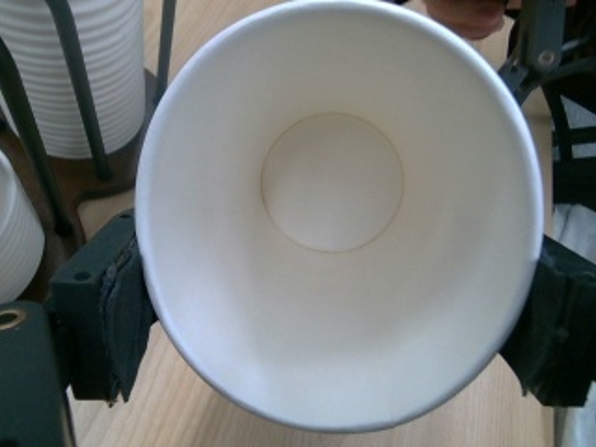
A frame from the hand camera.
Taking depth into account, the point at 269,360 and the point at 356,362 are 20 millimetres apart.
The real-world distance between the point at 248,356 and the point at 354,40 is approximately 69 millimetres.
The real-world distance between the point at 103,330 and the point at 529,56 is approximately 179 millimetres.
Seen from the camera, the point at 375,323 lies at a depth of 99 millimetres.
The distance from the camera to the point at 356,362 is 91 millimetres.
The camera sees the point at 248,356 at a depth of 87 millimetres.
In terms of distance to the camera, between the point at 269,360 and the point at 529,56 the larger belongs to the point at 529,56.
